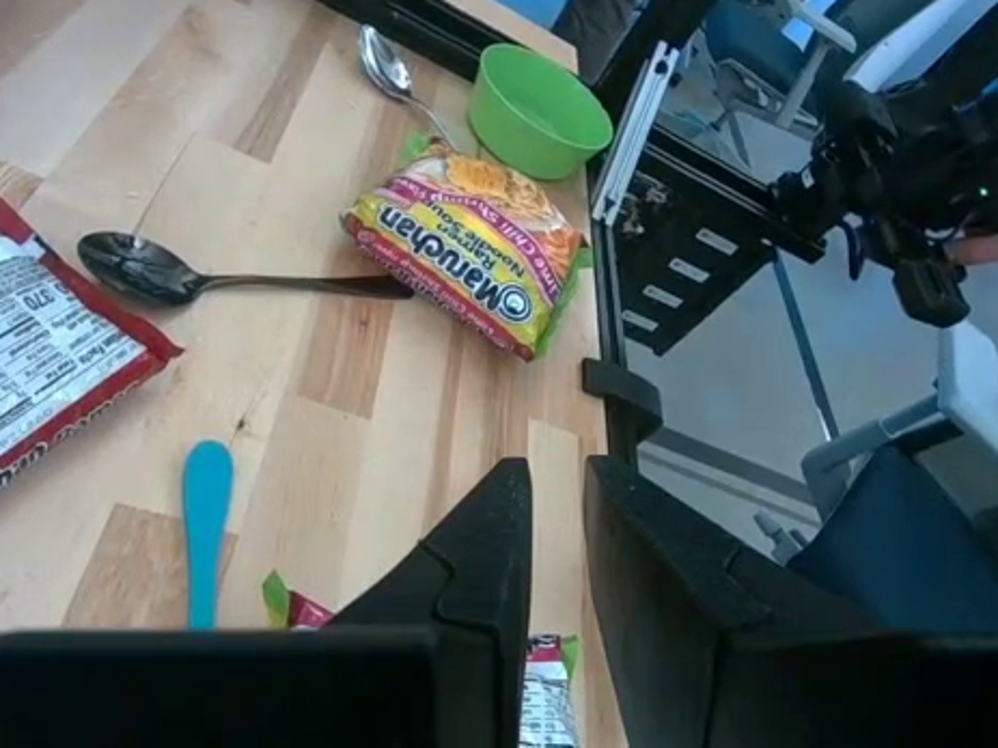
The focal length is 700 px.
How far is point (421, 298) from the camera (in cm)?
40.8
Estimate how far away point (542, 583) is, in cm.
33.3
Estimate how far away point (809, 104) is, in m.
2.350
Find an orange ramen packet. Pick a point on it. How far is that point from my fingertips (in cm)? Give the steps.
Where the fingertips would meet: at (567, 489), depth ~ 11.0 cm
Orange ramen packet: at (462, 227), depth ~ 39.0 cm
Forward = object depth - fingertip depth = 39.0 - 11.0 = 28.0 cm
Right of the fingertips ~ -3.2 cm
Down from the fingertips ~ -9.7 cm
Straight-line distance = sqrt(forward**2 + right**2 + down**2) = sqrt(28.0**2 + (-3.2)**2 + (-9.7)**2) = 29.8 cm
